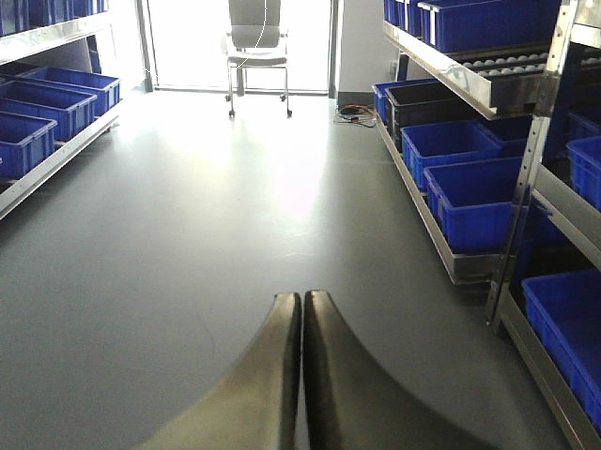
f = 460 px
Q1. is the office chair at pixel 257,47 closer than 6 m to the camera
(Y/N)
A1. Y

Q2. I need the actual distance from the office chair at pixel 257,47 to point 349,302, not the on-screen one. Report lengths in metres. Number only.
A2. 2.94

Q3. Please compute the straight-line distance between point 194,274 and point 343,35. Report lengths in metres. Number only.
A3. 2.76

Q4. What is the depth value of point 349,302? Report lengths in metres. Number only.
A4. 1.62

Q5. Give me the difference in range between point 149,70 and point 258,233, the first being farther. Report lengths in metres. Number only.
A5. 2.26

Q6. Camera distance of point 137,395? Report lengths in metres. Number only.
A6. 1.26

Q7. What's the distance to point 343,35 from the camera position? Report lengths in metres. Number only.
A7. 3.82

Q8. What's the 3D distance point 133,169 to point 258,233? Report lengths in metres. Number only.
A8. 1.07

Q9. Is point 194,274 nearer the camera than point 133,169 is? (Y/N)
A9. Y

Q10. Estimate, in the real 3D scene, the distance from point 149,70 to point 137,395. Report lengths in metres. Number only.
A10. 3.66

